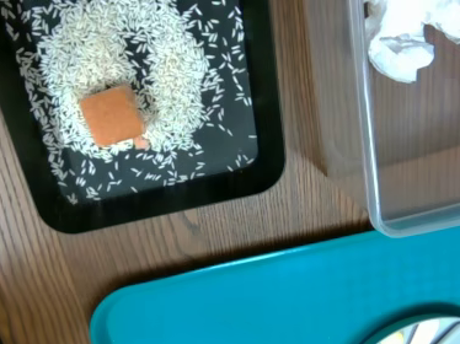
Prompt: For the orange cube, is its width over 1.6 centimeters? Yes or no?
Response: yes

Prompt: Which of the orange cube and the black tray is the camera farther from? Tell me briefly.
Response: The black tray.

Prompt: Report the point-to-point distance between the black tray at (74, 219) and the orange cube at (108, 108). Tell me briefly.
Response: Just about 9.6 centimeters.

